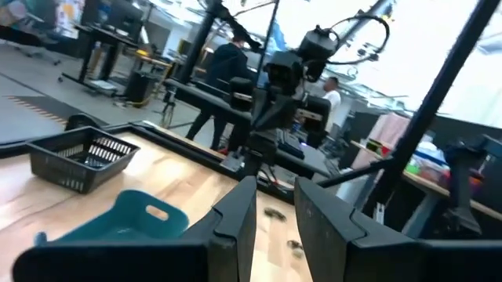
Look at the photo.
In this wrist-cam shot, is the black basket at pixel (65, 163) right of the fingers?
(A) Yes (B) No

(B)

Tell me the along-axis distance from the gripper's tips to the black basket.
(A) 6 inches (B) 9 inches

(B)

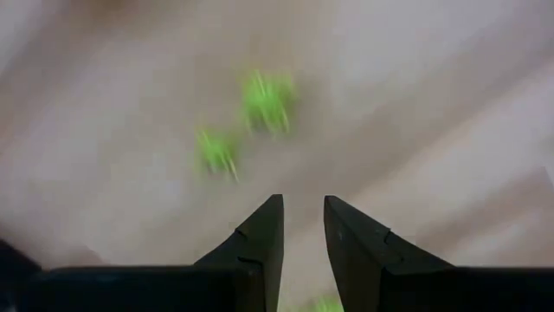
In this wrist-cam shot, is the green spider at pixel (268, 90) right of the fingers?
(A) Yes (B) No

(B)

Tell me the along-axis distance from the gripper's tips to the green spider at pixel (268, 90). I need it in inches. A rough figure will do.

2 inches

